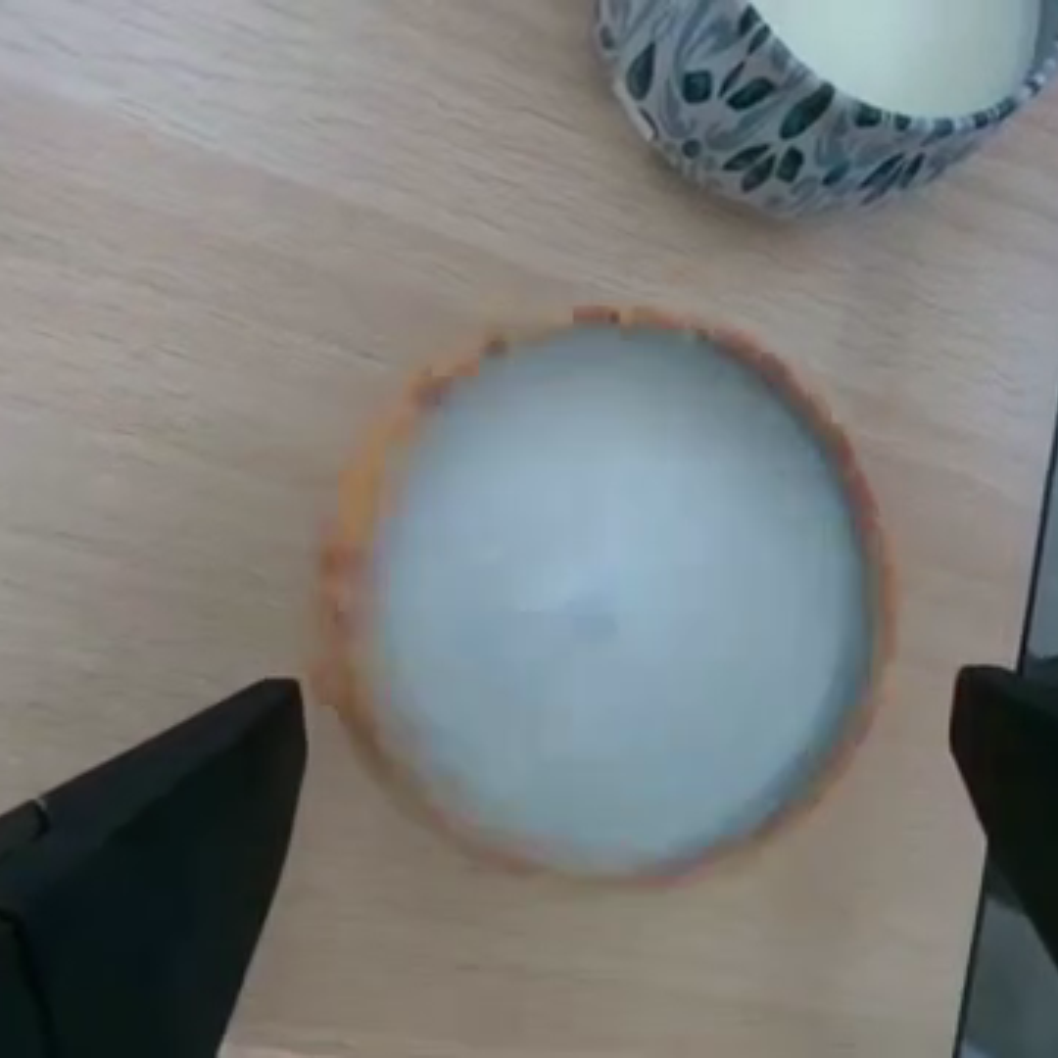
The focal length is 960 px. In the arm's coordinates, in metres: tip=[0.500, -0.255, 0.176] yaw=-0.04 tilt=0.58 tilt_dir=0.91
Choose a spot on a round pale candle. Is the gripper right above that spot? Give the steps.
Round pale candle: pixel (598, 601)
Going straight down, the gripper lands at: (557, 696)
Offset right in the picture ~ 0.005 m
Offset up in the picture ~ 0.013 m
Picture right, in the arm's axes = (cos(yaw), sin(yaw)) = (cos(-0.04), sin(-0.04)) = (0.999, -0.040)
Picture up, in the arm's axes = (-sin(yaw), cos(yaw)) = (0.040, 0.999)
Move = offset right * picture right + offset up * picture up = 0.005 * (0.999, -0.040) + 0.013 * (0.040, 0.999) = (0.006, 0.013) m
New position = tip + move = (0.500, -0.255) + (0.006, 0.013) = (0.506, -0.242) m
Length of the move = sqrt(0.006**2 + 0.013**2) = 0.014 m
Lined up (within 0.02 m)? 0.014 < 0.02, so yes
